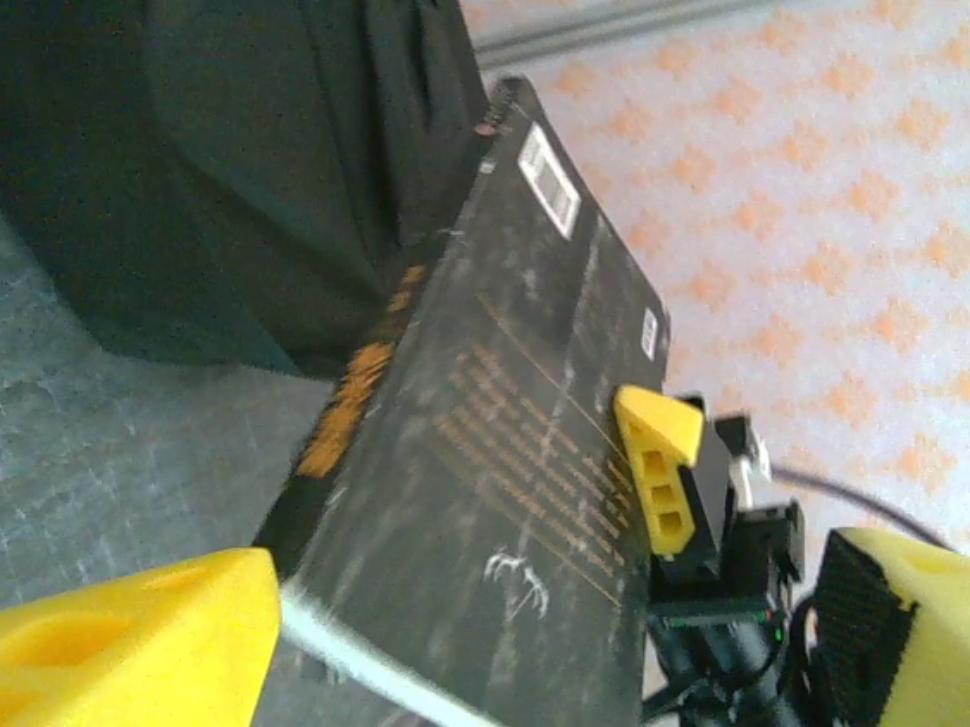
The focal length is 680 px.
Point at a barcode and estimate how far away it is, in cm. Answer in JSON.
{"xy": [540, 166], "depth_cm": 26.0}
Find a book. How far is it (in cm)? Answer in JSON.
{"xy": [452, 533], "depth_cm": 17.2}
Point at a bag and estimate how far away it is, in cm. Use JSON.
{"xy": [242, 93], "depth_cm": 32.4}
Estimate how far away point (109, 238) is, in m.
0.266
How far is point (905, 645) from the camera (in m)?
0.072
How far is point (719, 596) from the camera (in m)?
0.255
